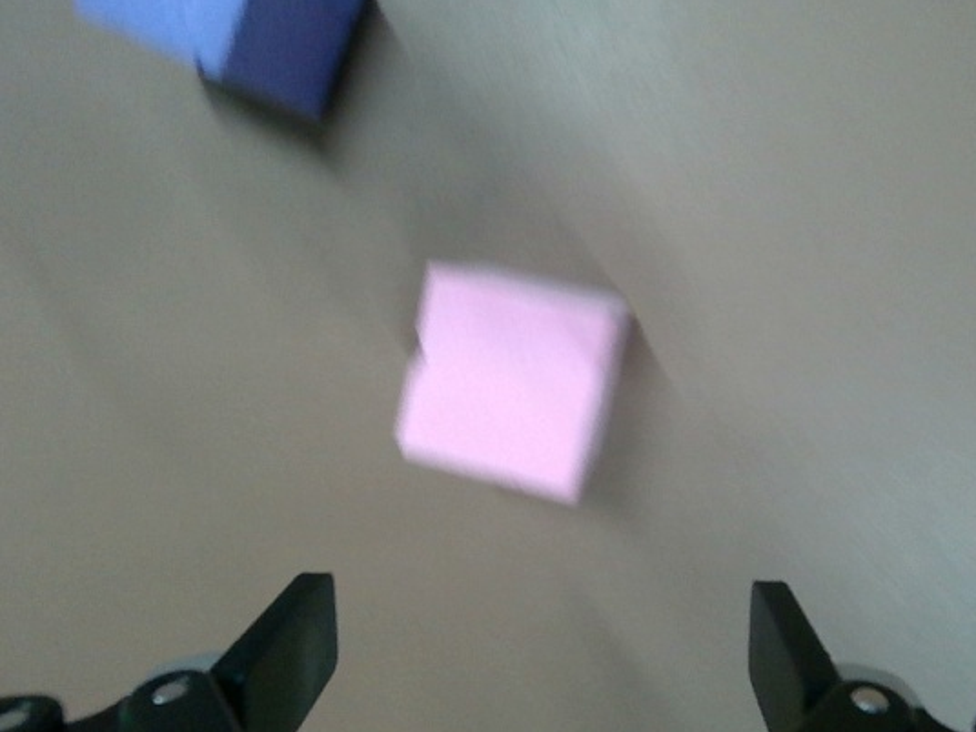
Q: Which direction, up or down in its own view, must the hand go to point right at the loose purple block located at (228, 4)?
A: up
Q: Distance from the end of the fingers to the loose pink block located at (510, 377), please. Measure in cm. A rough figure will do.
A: 8
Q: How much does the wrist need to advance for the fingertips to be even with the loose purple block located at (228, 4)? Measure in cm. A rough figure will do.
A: 8
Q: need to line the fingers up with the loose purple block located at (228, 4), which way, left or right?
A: left
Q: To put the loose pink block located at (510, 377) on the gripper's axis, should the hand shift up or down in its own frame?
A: up
